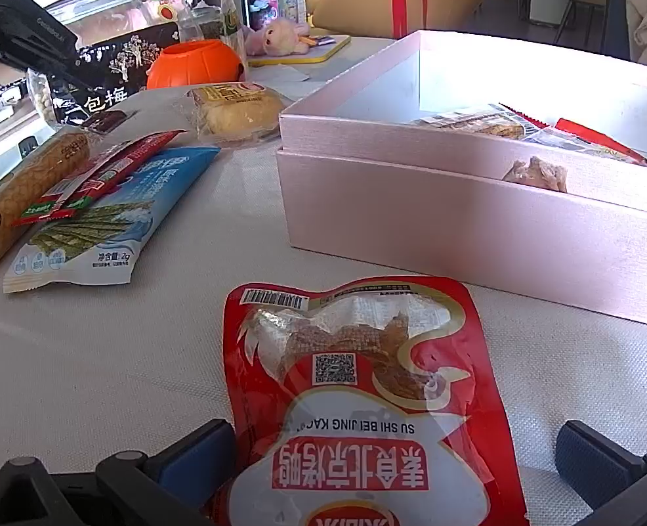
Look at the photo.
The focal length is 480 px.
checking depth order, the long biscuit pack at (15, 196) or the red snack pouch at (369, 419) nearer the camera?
The red snack pouch
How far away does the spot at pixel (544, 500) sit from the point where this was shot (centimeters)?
12.1cm
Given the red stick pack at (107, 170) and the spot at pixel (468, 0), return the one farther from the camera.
The spot at pixel (468, 0)
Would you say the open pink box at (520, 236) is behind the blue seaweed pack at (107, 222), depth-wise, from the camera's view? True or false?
False
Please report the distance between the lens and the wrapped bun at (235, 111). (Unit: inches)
13.1in
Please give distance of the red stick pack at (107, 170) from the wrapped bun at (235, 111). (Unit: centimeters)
9.8cm
